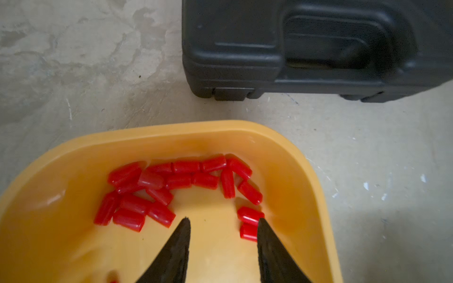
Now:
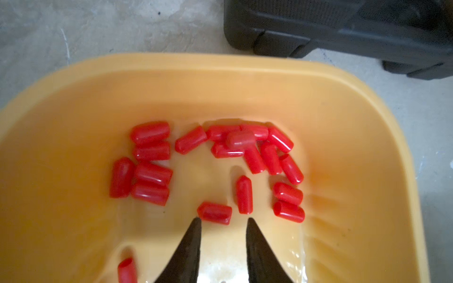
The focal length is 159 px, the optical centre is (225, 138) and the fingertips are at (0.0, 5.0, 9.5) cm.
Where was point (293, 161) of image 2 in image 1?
[252, 186]
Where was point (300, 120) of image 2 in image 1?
[250, 154]
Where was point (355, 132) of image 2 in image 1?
[285, 167]
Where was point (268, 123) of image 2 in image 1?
[228, 155]
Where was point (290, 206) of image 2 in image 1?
[253, 227]
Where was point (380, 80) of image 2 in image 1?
[338, 106]
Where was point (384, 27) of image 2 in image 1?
[314, 74]
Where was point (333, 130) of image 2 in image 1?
[272, 163]
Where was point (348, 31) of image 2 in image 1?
[282, 80]
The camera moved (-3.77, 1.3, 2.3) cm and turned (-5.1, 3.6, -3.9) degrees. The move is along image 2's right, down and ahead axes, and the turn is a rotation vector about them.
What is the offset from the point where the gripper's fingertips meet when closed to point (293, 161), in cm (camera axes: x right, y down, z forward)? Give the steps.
Same point in image 1: (252, 186)
Lens distortion: small
With the camera's turn undone = (252, 186) rotated by (5.1, -3.6, 3.9) degrees = (239, 172)
Parallax in x = 239 - 293 = -54 px
Pixels from centre = 239 - 225 = 14 px
Depth = (focal length × move right - pixels from centre × move ahead) / parallax = (159 × (-3.77) - 14 × 2.3) / (-54) = (-599.43 - 32.2) / (-54) = -631.63 / (-54) = 11.7 cm
Right of the camera = (x - centre x) × depth / focal length = (293 - 225) × 11.7 / 159 = 5.0 cm
Down from the camera = (y - centre y) × depth / focal length = (161 - 138) × 11.7 / 159 = 1.7 cm
Offset = (right, down, depth) - fingertips = (5.0, 1.7, 11.7) - (0.0, 5.0, 9.5) = (5.0, -3.3, 2.2) cm
Between the fingers? no
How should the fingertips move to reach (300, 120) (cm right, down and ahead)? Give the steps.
Same point in image 1: (250, 154)
Lens distortion: small
With the camera's turn undone = (250, 154) rotated by (5.1, -3.6, 3.9) degrees = (239, 141)
Parallax in x = 239 - 300 = -61 px
Pixels from centre = 239 - 225 = 14 px
Depth = (focal length × move right - pixels from centre × move ahead) / parallax = (159 × (-3.77) - 14 × 2.3) / (-61) = (-599.43 - 32.2) / (-61) = -631.63 / (-61) = 10.4 cm
Right of the camera = (x - centre x) × depth / focal length = (300 - 225) × 10.4 / 159 = 4.9 cm
Down from the camera = (y - centre y) × depth / focal length = (120 - 138) × 10.4 / 159 = -1.2 cm
Offset = (right, down, depth) - fingertips = (4.9, -1.2, 10.4) - (0.0, 5.0, 9.5) = (4.9, -6.2, 0.9) cm
Between the fingers? no
